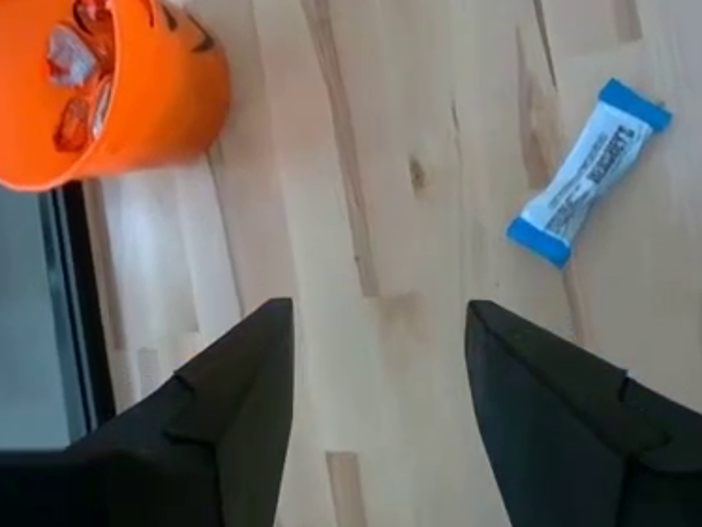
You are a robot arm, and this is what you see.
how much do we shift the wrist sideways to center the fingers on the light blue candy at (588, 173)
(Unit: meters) right 0.120 m
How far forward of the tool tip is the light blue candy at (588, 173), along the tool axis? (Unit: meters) 0.196 m
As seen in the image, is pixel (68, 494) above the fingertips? no
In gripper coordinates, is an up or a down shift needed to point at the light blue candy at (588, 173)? down
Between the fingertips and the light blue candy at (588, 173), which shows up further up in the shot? the light blue candy at (588, 173)
